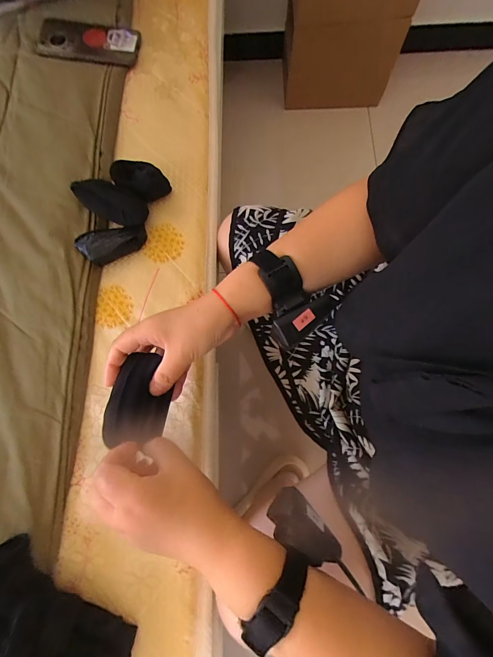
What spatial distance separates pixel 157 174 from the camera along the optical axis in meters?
0.47

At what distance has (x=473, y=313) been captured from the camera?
0.19 meters

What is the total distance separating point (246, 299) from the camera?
0.32 m

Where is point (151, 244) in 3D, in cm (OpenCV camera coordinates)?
(-13.9, -12.3, 47.3)

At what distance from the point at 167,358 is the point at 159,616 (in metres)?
0.29

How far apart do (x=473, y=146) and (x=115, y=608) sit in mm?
555

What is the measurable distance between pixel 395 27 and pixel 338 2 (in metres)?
0.22

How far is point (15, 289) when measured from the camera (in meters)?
0.45

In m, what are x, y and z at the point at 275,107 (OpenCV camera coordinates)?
(0.089, -0.666, 0.976)

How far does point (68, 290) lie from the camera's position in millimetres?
458

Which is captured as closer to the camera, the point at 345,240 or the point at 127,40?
the point at 345,240

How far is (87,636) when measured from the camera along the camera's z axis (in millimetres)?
325

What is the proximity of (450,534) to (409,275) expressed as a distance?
6.70 inches

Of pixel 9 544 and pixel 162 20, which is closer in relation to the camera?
pixel 9 544

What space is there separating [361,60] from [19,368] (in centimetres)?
117.4

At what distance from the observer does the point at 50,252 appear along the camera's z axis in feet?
1.53

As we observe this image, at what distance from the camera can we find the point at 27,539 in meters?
0.35

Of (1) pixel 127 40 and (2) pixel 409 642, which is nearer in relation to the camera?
(2) pixel 409 642

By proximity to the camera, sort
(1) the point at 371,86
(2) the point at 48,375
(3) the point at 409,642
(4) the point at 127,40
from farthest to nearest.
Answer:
(1) the point at 371,86, (4) the point at 127,40, (2) the point at 48,375, (3) the point at 409,642

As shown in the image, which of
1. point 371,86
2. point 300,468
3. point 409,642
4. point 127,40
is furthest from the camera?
point 371,86

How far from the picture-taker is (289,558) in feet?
0.87

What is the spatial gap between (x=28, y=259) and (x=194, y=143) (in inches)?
11.88

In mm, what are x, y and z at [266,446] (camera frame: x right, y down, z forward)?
(77, 457, 1252)
